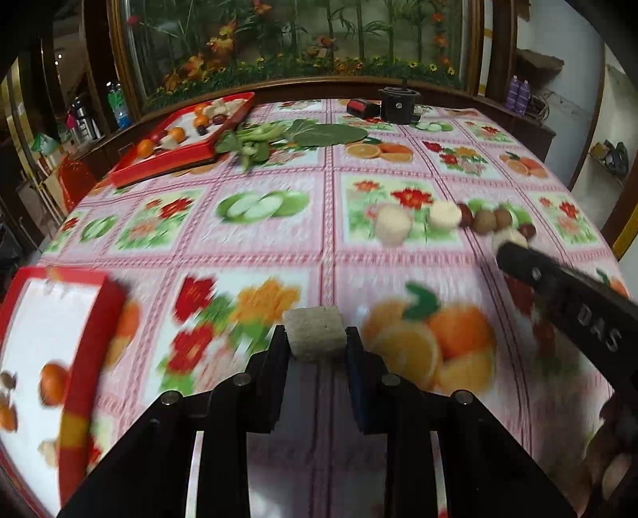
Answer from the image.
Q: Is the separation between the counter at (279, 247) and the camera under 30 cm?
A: yes
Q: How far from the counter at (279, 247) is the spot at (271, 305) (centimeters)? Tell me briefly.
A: Straight line: 4.8 cm.
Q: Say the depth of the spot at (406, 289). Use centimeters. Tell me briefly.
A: Roughly 14.9 cm from the viewpoint.
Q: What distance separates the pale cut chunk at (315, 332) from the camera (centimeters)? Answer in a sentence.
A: The pale cut chunk at (315, 332) sits about 10.6 cm away.
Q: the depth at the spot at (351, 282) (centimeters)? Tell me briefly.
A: Maybe 15.5 cm.
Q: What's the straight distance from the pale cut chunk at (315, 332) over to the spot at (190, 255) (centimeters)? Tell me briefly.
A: Looks like 12.9 cm.
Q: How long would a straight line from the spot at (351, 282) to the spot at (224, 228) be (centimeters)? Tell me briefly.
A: About 11.4 cm apart.
